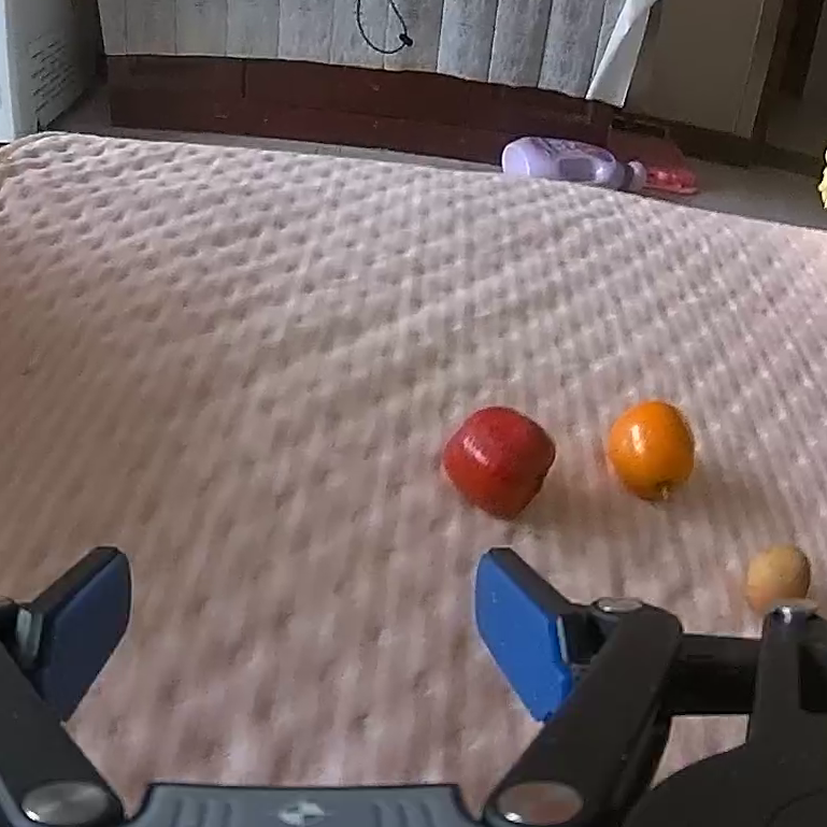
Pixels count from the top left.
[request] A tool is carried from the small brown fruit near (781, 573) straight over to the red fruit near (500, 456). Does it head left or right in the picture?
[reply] Left
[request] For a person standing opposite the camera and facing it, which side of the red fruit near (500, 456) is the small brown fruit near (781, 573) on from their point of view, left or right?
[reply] Left
